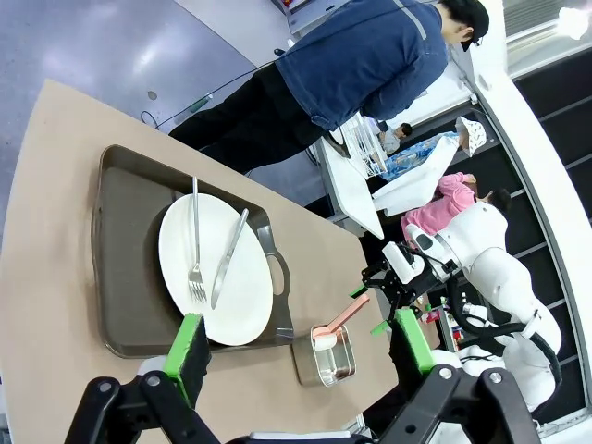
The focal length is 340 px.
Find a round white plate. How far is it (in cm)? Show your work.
Position in the image: (239, 318)
Endpoints: (180, 199), (250, 340)
Span in the image = sqrt((250 - 180)^2 + (340 - 199)^2) = 157 px
Real span ≈ 24.9 cm
Distance = focal length * real span / span in the image = 340 * 24.9 / 157 = 53.9 cm
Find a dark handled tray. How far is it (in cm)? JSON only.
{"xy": [141, 318], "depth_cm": 38.3}
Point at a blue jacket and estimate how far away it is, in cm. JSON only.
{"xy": [375, 55], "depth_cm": 94.0}
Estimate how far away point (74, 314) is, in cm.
30.7
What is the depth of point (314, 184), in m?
3.521
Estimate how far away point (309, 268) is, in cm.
83.9
